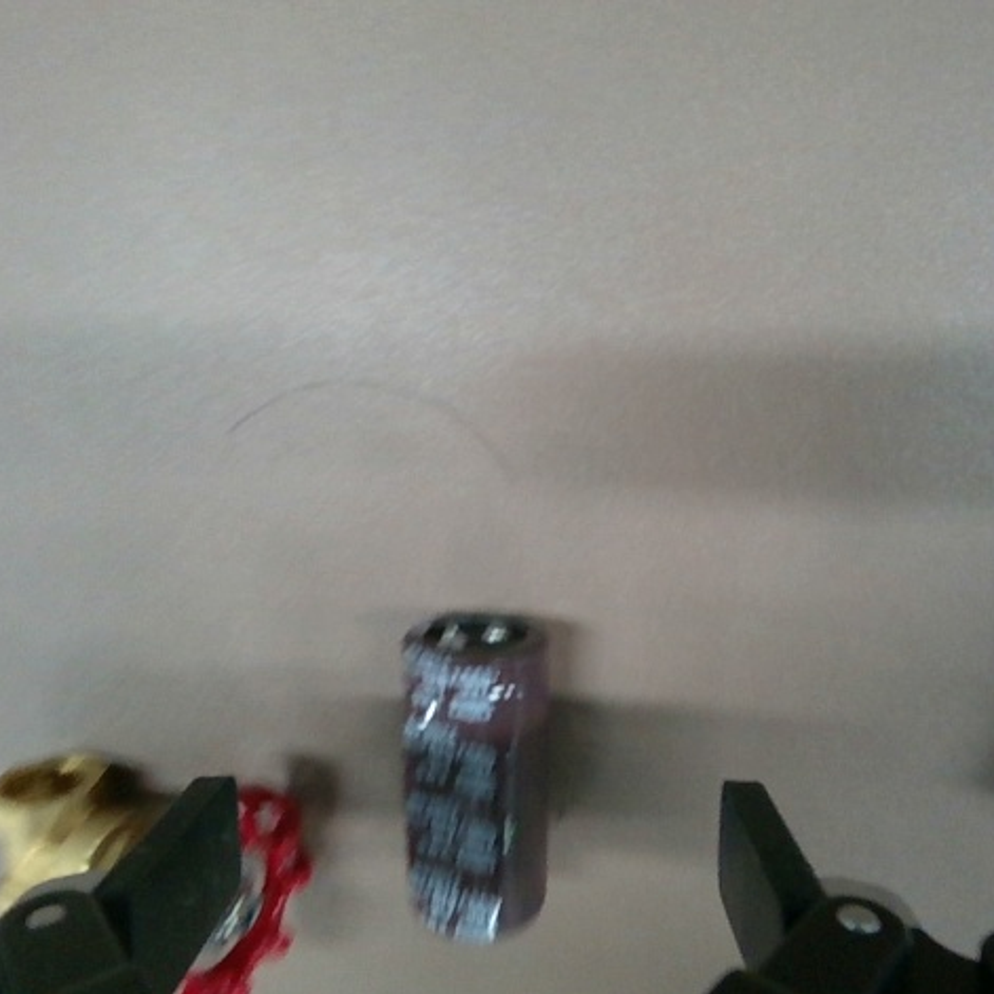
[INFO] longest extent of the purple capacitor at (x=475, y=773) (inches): 2.6
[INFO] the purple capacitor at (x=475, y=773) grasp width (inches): 1.1
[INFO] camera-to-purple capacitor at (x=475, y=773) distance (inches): 6.2
